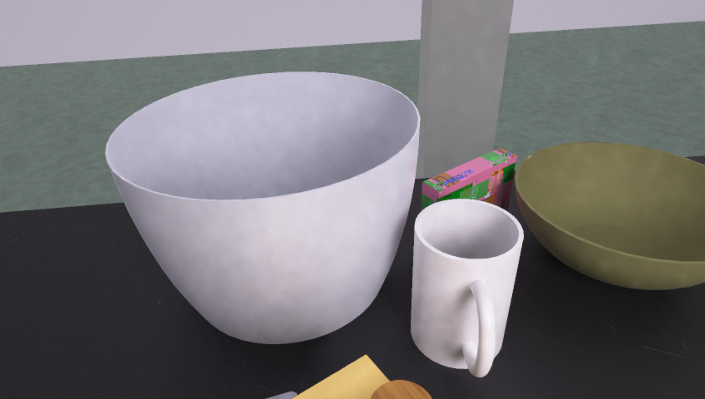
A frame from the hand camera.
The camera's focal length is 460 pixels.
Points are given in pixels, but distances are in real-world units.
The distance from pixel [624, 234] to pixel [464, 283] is 256 millimeters.
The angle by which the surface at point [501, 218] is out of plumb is 1°.
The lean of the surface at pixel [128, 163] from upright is 3°.
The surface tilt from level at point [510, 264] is 90°.
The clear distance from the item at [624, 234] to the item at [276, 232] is 99 millimeters.
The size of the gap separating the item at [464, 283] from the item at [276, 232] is 13 millimeters.
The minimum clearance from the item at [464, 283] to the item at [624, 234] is 55 millimeters.
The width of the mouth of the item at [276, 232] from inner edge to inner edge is 230 millimeters.
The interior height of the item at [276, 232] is 150 millimeters.
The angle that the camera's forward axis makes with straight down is 57°.
